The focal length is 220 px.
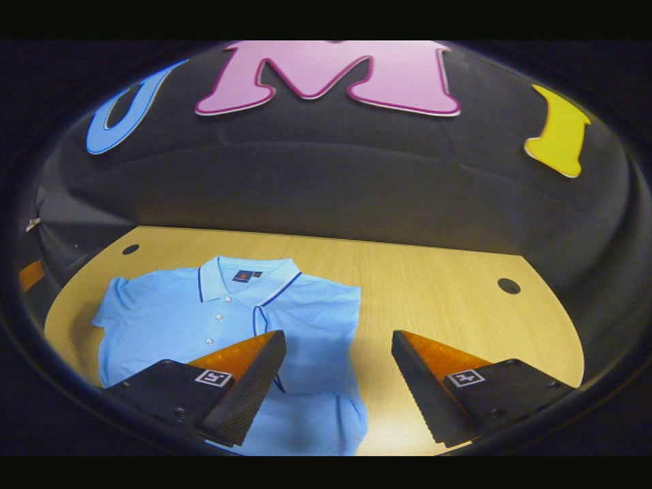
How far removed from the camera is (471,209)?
1.087 ft

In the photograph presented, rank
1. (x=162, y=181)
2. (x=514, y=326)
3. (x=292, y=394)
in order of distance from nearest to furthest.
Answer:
(x=292, y=394)
(x=514, y=326)
(x=162, y=181)

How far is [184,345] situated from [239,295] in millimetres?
120

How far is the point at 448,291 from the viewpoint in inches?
12.43

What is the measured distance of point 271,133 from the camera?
0.280 metres

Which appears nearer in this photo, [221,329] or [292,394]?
[292,394]

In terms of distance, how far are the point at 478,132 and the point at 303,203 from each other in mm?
329

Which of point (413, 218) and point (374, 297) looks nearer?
point (374, 297)

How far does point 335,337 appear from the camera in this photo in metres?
0.242

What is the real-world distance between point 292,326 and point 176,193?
404 mm

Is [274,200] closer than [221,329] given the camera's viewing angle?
No

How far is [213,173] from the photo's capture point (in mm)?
342

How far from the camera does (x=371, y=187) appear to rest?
336 millimetres

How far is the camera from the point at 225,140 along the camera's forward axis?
0.290 meters

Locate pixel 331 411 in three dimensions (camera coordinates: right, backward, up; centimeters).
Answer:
(0.2, -15.4, -18.7)

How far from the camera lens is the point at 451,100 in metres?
0.199

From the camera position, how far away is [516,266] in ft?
1.198

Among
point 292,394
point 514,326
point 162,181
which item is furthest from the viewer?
point 162,181

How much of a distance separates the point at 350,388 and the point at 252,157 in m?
0.386

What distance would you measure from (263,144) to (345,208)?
7.42 inches

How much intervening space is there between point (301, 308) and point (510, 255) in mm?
519

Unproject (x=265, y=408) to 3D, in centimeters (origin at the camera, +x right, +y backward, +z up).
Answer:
(-6.5, -15.1, -18.5)

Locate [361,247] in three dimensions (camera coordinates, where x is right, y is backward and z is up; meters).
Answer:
(0.070, -0.424, -0.007)
